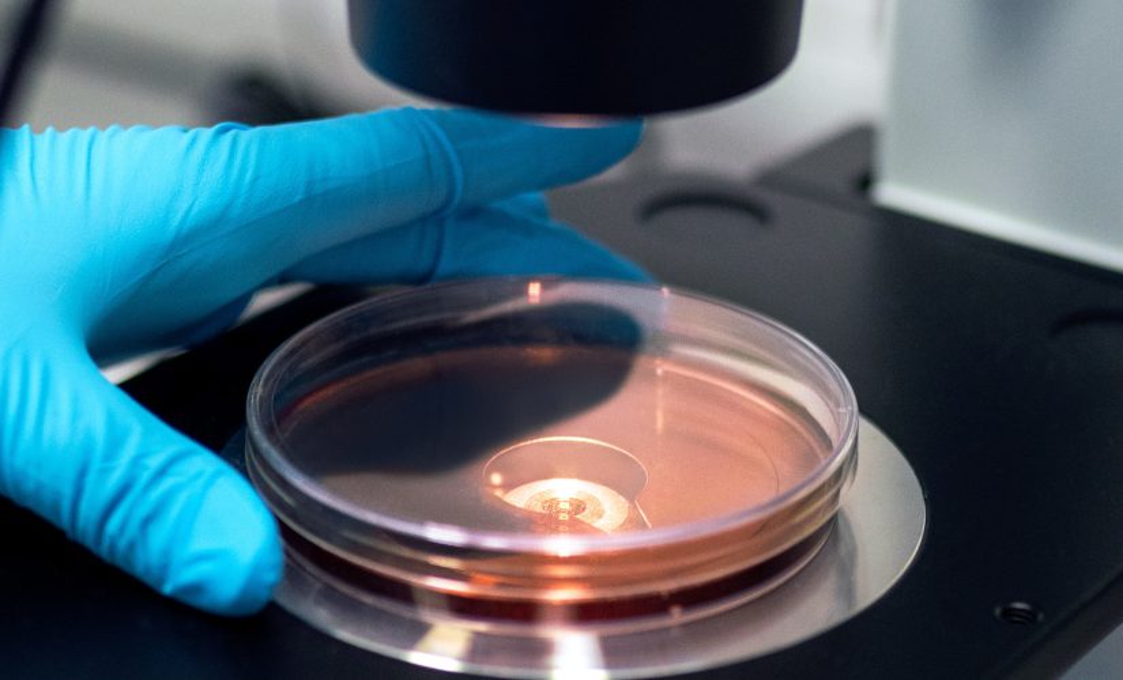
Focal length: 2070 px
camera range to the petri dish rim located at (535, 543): 28.4 cm
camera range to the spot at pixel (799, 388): 33.6 cm
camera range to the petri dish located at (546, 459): 32.9 cm
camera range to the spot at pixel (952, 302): 36.7 cm
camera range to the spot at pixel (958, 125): 38.4 cm
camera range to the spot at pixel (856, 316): 36.4 cm
